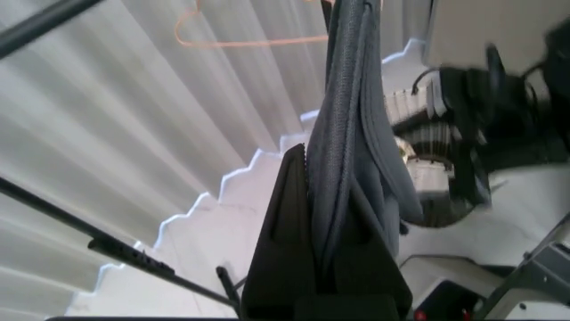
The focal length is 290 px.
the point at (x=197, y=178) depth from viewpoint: 146.6 cm
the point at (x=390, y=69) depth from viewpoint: 176.8 cm
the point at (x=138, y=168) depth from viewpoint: 128.0 cm
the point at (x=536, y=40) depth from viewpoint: 122.8 cm
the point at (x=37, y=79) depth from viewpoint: 90.8 cm
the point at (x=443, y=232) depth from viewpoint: 111.9 cm
